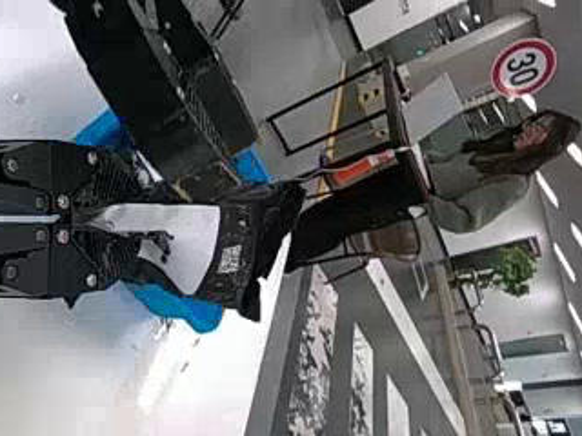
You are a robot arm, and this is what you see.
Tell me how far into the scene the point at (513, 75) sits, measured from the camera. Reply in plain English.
It's about 320 centimeters away.

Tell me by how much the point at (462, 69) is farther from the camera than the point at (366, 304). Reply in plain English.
Roughly 257 centimeters farther from the camera.

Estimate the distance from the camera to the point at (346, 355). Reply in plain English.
288 centimeters.

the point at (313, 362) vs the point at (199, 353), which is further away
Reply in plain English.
The farther one is the point at (313, 362).

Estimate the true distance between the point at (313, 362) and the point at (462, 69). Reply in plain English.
That's roughly 556 centimeters.

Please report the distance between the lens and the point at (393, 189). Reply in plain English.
The camera is 199 centimeters from the point at (393, 189).

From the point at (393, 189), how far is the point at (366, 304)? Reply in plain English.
My estimate is 193 centimeters.

